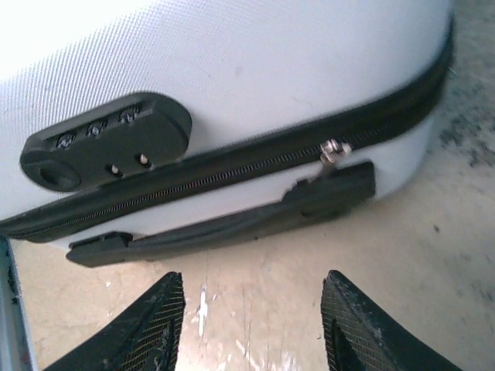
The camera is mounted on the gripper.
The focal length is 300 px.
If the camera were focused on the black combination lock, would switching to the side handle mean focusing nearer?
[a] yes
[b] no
[b]
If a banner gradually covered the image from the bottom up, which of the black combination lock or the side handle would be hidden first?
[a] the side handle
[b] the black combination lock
[a]
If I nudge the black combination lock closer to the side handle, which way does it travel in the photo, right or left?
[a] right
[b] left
[a]
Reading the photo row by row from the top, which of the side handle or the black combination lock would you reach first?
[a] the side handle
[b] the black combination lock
[b]
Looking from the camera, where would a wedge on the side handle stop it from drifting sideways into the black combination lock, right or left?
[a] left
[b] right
[a]
